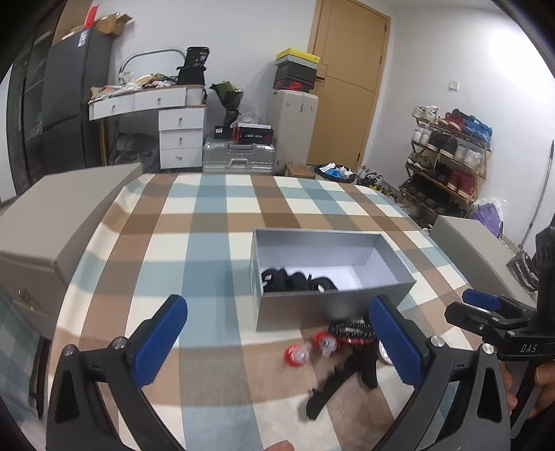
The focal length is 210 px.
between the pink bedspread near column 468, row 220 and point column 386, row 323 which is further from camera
Not in view

From the camera, how far is the checked table near column 208, row 243? Report lengths in inches. Roughly is fine. Leave out the unit.
12

quick q: point column 121, row 107 farther from cam than the grey box near column 330, row 305?
Yes

